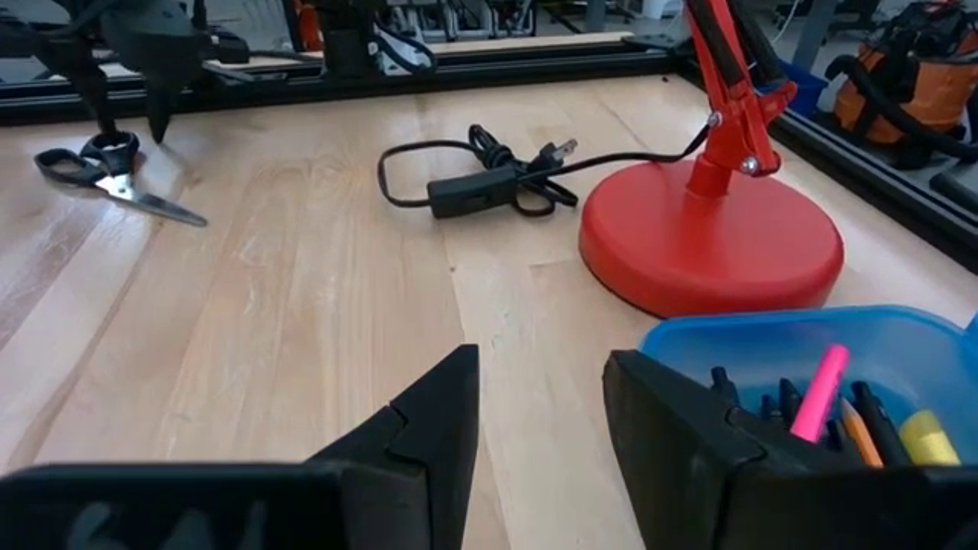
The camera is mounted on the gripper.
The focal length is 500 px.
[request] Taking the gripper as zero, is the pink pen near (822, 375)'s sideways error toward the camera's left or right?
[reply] Right
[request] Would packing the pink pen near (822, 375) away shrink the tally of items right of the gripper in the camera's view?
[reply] Yes
